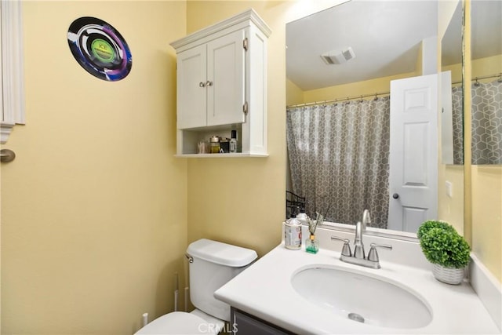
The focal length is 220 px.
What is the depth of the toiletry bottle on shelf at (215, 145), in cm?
130.8
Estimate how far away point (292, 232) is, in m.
1.086
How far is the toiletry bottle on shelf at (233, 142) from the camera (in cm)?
126.1
